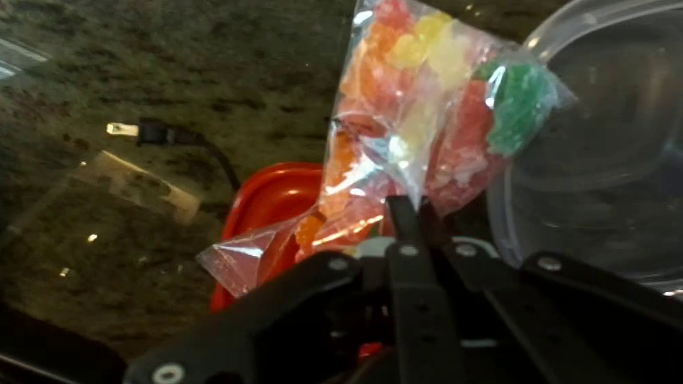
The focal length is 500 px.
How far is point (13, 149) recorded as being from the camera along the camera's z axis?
345mm

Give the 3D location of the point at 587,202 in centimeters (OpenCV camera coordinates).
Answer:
(15.4, 0.6, 32.5)

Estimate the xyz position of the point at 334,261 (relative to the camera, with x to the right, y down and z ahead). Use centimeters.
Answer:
(-0.2, 1.7, 12.1)

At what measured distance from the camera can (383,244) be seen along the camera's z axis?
14.5 cm

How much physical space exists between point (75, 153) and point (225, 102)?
11.8 centimetres

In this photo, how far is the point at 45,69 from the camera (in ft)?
1.047

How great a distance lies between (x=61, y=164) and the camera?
35.0 cm

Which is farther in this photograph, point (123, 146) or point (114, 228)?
point (114, 228)

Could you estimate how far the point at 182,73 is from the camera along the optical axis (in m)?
0.320

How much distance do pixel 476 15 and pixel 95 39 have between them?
237mm

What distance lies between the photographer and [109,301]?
406 millimetres

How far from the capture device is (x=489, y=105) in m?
0.156

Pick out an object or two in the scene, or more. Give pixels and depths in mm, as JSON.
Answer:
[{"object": "bowl", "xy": [618, 137], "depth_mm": 315}, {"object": "bag", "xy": [392, 94], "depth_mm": 165}]

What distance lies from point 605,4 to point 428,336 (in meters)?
0.193

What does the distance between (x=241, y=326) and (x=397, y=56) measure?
10.3 cm

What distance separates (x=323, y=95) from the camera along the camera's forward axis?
0.326 meters

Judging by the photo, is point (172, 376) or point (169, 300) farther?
point (169, 300)

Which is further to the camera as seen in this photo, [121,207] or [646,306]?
[121,207]
